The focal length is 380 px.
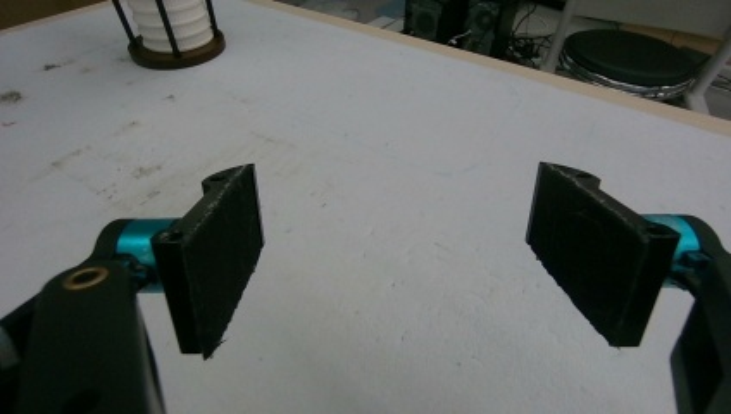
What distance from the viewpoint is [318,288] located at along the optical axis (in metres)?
0.221

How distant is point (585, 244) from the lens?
3.45 inches

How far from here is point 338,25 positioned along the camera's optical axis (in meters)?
0.508

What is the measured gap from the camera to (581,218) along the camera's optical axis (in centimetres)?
8.9

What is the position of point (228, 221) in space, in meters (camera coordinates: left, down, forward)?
(0.033, 0.004, 0.089)

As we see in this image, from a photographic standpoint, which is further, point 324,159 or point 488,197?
point 324,159

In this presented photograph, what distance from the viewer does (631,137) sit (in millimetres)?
334

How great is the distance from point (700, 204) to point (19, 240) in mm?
477

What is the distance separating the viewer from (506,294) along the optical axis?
0.722 feet

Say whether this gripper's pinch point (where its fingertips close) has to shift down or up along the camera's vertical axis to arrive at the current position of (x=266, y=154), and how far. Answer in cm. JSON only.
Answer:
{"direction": "up", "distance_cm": 4.9}

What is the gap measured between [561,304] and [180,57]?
0.434 m

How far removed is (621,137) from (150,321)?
392mm

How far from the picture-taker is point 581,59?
3.133ft

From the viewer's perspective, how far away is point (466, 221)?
0.260 meters

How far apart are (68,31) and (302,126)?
39.2cm

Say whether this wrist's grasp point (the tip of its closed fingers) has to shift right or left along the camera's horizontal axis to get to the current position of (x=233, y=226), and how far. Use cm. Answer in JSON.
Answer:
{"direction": "left", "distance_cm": 4.1}

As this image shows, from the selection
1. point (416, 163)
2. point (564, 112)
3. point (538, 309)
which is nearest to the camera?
point (538, 309)

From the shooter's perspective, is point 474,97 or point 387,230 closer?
point 387,230

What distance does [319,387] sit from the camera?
183mm

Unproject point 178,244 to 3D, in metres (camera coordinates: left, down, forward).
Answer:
(0.035, 0.007, 0.069)

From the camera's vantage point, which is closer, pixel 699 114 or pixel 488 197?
pixel 488 197

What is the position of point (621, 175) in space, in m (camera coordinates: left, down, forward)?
(-0.204, -0.025, 0.297)

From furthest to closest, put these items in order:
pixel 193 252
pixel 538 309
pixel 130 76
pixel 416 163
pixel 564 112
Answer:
pixel 130 76 → pixel 564 112 → pixel 416 163 → pixel 538 309 → pixel 193 252

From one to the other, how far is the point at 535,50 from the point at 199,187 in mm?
2027

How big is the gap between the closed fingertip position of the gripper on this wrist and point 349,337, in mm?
111

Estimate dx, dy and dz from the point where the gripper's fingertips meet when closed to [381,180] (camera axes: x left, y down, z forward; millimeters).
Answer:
(-4, -27, 176)
